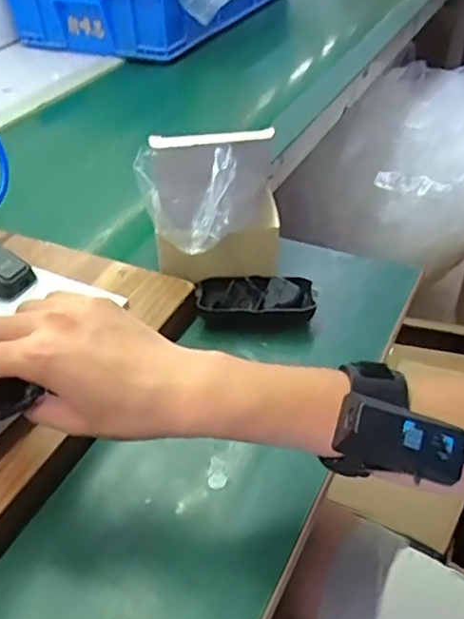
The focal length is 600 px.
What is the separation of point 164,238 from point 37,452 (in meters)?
0.245

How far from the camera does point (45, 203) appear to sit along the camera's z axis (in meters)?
1.419

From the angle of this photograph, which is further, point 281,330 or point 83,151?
point 83,151

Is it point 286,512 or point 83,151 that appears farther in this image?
point 83,151

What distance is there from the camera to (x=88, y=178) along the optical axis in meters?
1.409

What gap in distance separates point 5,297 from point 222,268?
0.661ft

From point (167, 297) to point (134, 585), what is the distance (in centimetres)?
26.6

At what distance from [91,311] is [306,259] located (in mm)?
329

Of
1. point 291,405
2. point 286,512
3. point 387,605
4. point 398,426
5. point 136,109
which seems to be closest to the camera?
point 398,426

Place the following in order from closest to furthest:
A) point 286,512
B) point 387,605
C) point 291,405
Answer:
point 291,405 < point 286,512 < point 387,605

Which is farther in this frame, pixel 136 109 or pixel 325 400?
pixel 136 109

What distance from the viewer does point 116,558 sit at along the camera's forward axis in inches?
15.78

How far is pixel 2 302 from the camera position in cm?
52.8

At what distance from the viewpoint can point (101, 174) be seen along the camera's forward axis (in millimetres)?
1409

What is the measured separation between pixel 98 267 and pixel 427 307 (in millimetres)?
1563

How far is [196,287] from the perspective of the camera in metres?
0.577

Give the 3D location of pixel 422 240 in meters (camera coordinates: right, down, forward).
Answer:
(0.449, -0.161, 1.435)

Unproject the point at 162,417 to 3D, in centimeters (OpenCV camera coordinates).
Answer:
(-4.1, 6.3, 34.1)

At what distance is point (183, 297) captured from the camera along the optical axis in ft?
1.857

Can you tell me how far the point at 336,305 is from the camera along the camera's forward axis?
603 mm

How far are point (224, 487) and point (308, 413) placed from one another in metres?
0.122

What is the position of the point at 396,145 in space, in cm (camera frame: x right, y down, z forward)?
(38.2, -38.1, 143.3)

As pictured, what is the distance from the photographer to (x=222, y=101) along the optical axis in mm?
1424
